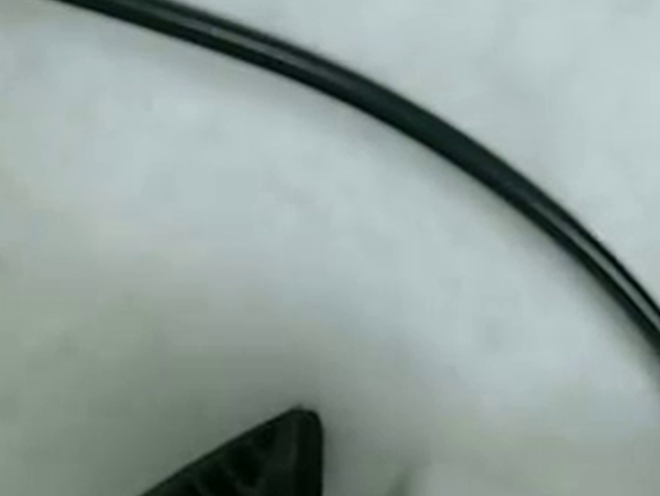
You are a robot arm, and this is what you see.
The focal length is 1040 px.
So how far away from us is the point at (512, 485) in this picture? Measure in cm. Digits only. 12
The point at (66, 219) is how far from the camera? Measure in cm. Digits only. 12
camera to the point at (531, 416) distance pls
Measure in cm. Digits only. 12
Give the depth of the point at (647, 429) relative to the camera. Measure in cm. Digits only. 12
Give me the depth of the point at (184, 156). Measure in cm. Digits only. 11
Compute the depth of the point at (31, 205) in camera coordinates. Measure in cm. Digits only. 12
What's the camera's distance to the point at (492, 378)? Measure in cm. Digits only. 12
